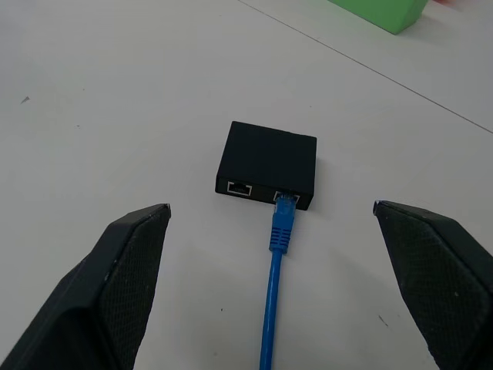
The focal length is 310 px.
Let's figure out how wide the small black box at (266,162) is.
I'd put it at 5 cm.
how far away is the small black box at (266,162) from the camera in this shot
Somewhere near 17 cm.
